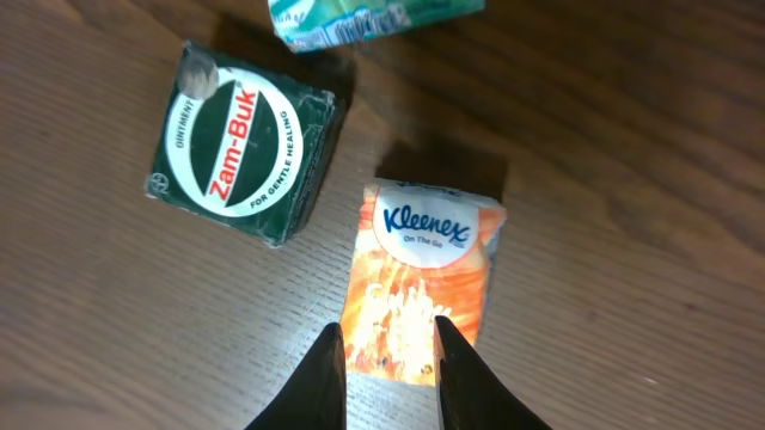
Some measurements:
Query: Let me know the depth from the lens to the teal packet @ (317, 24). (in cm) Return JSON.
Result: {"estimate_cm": 13.0}
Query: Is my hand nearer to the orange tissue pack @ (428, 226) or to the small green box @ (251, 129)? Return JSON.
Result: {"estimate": "orange tissue pack"}
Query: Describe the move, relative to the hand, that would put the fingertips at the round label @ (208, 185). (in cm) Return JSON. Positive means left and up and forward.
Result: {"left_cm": 6.7, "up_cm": 1.8, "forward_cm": 6.9}
